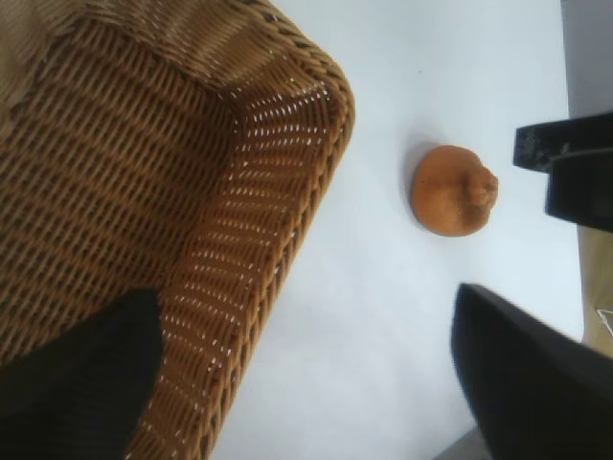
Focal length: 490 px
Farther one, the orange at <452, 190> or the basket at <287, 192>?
the orange

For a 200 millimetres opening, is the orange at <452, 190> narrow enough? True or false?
true

